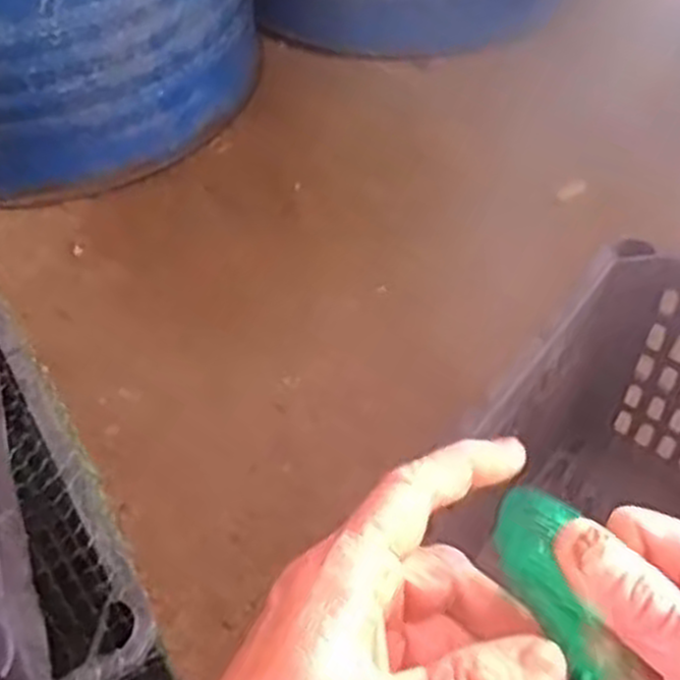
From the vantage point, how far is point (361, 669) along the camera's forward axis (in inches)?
9.48

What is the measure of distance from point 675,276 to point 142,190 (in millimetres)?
628

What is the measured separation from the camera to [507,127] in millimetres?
983

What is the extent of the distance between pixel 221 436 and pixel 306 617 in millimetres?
522

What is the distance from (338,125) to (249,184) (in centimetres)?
13.8

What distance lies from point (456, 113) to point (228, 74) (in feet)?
0.968

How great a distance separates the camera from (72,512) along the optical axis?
44.1cm

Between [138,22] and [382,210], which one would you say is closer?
[138,22]

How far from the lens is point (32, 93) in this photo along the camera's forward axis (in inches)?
32.94

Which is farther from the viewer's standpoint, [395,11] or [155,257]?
[395,11]

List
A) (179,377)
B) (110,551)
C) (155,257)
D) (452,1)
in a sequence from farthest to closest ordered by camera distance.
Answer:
(452,1), (155,257), (179,377), (110,551)

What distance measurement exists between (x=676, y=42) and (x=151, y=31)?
0.626 meters

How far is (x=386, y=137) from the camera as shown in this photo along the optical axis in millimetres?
976

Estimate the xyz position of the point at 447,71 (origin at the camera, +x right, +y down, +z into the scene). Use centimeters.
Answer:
(14.1, -35.5, 105.2)

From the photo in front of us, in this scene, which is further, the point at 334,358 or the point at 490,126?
the point at 490,126

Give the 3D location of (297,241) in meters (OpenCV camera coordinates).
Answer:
(-0.048, -0.111, 0.897)

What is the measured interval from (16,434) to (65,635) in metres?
0.128

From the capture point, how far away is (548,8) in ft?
3.461

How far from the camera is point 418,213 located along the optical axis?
0.917m

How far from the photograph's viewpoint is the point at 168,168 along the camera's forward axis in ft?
3.232

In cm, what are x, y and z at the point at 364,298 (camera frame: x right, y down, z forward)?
(2.4, -4.5, 85.3)

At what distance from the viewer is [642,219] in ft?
2.935

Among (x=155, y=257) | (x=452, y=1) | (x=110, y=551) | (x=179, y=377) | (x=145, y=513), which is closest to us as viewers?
(x=110, y=551)
